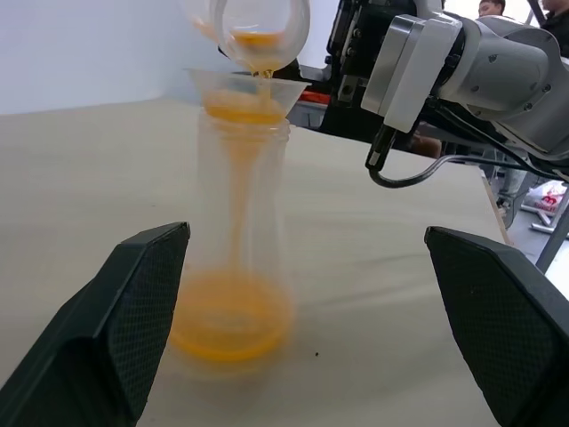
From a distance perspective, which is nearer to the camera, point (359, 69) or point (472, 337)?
point (472, 337)

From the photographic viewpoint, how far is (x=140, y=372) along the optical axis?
68 mm

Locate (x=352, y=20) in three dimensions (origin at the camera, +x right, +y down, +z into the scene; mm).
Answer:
(37, -107, 191)

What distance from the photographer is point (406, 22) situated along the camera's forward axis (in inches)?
6.39

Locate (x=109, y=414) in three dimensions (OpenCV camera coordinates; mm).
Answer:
(-31, 36, 62)

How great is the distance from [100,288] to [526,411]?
8.0 centimetres

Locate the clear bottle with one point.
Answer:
(236,222)

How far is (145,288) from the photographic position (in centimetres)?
7.0

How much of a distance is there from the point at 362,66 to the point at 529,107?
111 mm

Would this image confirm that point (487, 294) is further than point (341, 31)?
No

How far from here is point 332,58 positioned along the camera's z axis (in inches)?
7.93

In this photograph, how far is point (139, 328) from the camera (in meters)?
0.067

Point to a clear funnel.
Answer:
[246, 92]

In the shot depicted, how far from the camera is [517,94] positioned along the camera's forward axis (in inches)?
8.18

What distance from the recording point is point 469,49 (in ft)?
0.615

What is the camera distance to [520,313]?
6.3 centimetres

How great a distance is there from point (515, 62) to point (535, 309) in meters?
0.190
